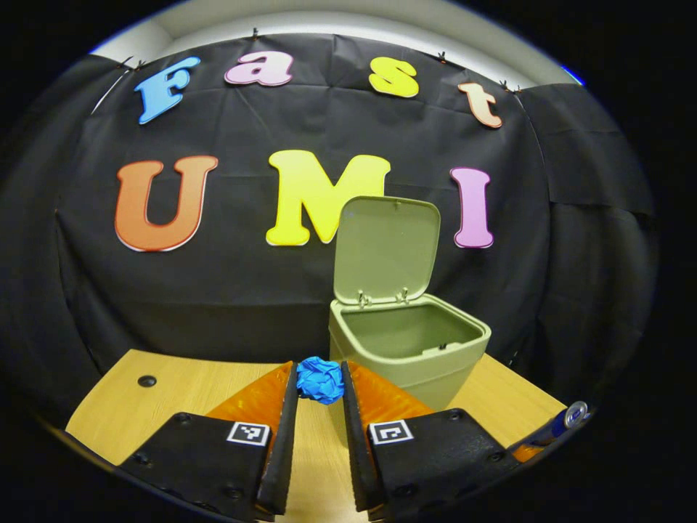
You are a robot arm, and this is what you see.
Q1. dist the spot at pixel (352,160) to the spot at pixel (454,206)? Report lengths in mm.
A1. 337

Q2. Depth of the spot at pixel (454,206) from the viewer? Report lengths in mm.
A2. 641

Q3. does the spot at pixel (390,322) sit further than 900 millimetres away from the lens
A3. No

Q4. Measure the spot at pixel (232,255) to the spot at pixel (390,322), straight line. Report lengths in mm.
A4. 391

Q5. What is the Euclidean distance between the spot at pixel (315,343) and the spot at pixel (178,396)? Report lengths in mm.
A5. 387

Q6. Tell me the distance from the viewpoint to the spot at pixel (419,420). Report lengths in mm.
A6. 62

